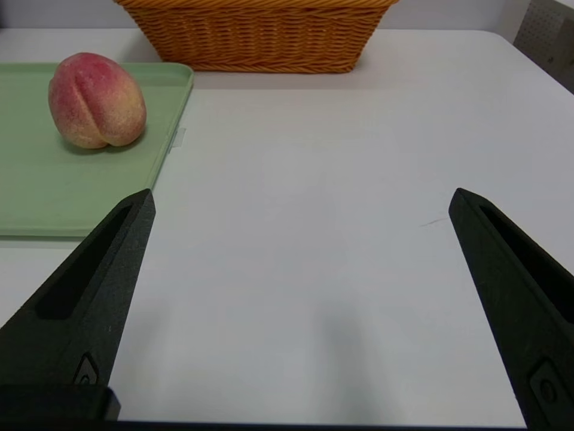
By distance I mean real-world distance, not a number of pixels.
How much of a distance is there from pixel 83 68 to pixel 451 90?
0.361 metres

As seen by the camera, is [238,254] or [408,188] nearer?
[238,254]

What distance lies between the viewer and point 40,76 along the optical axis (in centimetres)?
42.5

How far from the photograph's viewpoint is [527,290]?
0.270 feet

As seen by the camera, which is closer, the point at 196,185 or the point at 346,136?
the point at 196,185

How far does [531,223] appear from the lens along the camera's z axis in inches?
10.82

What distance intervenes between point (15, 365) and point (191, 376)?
5.40 inches

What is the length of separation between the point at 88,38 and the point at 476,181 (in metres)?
0.528

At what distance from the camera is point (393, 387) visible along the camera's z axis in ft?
0.612

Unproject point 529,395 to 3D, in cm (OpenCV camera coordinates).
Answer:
(5.0, 3.7, 8.1)

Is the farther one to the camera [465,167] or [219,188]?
[465,167]

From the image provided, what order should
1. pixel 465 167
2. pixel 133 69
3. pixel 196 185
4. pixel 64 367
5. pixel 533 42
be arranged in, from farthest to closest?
pixel 533 42
pixel 133 69
pixel 465 167
pixel 196 185
pixel 64 367

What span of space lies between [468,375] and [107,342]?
0.579 feet

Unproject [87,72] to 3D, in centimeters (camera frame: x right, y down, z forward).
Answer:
(-14.7, -10.5, 27.8)

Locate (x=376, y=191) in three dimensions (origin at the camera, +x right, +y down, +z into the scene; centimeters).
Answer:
(6.7, -1.8, 29.5)

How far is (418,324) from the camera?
21.2 centimetres

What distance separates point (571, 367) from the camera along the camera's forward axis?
0.069 m

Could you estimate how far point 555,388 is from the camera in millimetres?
73

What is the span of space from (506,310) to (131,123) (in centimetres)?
29.1

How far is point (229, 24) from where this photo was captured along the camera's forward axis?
1.311ft

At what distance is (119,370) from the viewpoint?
0.610ft

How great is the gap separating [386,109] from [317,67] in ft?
0.342

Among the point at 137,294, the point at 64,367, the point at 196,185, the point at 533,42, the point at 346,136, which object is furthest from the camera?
the point at 533,42
